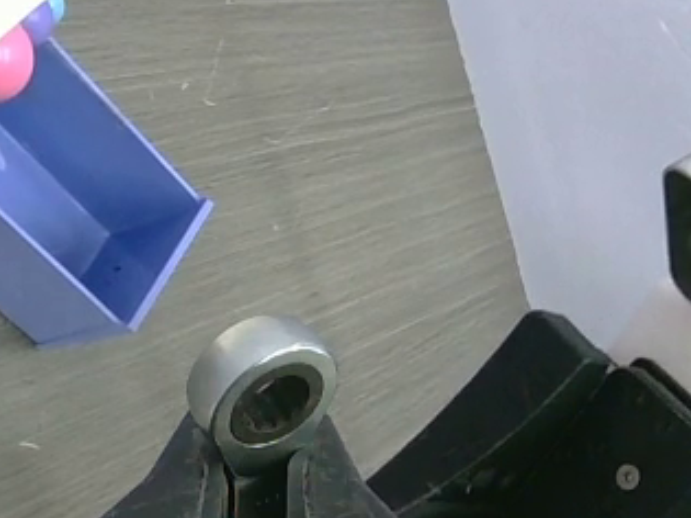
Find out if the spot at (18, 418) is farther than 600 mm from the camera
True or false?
False.

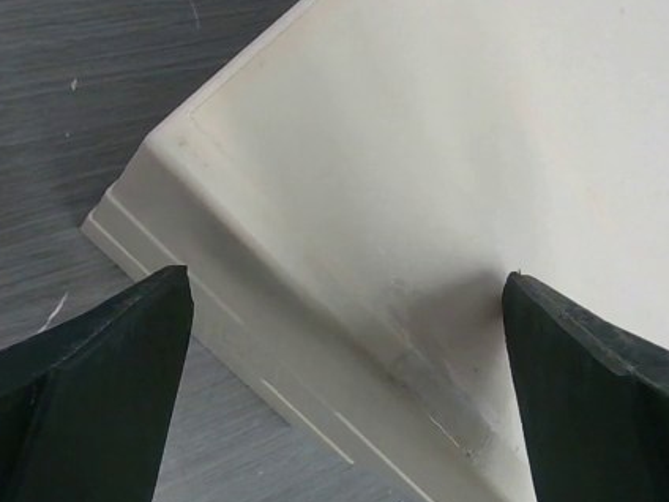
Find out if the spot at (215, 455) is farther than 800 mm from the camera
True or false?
False.

